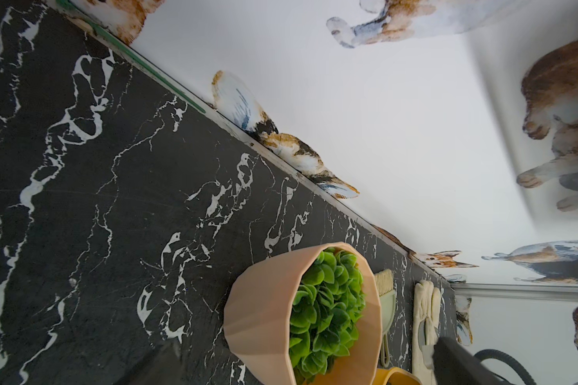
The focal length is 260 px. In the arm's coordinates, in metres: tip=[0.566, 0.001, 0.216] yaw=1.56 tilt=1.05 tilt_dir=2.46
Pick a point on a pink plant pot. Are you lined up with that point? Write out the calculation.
Pink plant pot: pixel (259, 323)
Where the gripper would land, going straight down: (137, 312)
Gap right in the image ≈ 0.063 m
Gap up in the image ≈ -0.007 m
Image right, in the arm's axes = (cos(yaw), sin(yaw)) = (cos(1.56), sin(1.56)) = (0.011, 1.000)
Image up, in the arm's axes = (-sin(yaw), cos(yaw)) = (-1.000, 0.011)
Move = gap right × image right + gap up × image up = 0.063 × (0.011, 1.000) + (-0.007) × (-1.000, 0.011) = (0.008, 0.063) m
New position = tip + move = (0.566, 0.001) + (0.008, 0.063) = (0.574, 0.064) m
Length of the move = √(0.008² + 0.063²) = 0.064 m
Lined up (within 0.02 m)? 0.064 ≥ 0.02, so no
